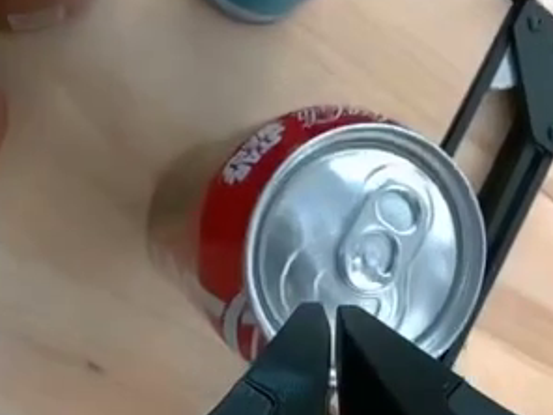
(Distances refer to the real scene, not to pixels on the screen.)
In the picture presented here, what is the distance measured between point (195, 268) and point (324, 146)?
0.04 m

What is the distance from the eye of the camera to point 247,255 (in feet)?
0.38

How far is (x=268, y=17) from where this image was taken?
0.23m

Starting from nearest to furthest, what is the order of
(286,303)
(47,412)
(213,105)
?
(286,303) → (213,105) → (47,412)

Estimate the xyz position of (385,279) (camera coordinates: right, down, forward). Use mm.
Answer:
(22, 14, 122)

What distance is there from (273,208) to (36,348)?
7.42 inches

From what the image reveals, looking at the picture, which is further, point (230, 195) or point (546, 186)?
point (546, 186)

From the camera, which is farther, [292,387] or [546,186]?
[546,186]

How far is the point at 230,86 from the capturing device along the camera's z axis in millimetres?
238

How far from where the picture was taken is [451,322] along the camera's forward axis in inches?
5.07

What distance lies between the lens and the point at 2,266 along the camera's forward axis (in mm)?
257

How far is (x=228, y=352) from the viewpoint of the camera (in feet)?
0.95

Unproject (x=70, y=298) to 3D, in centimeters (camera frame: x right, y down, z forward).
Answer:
(-9.0, 4.0, 26.6)

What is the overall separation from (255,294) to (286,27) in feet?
0.51

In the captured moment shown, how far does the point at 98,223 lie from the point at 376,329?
160 millimetres

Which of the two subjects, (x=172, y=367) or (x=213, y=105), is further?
(x=172, y=367)

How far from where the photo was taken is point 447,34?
0.27m

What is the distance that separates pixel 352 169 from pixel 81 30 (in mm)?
141

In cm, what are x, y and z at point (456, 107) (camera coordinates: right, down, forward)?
(8.0, -4.4, 27.0)

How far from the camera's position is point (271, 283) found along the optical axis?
0.12m

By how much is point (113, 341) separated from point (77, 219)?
0.238 feet

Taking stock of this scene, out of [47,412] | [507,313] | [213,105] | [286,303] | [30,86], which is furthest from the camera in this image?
[507,313]

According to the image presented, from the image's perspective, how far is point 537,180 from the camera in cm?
31.6
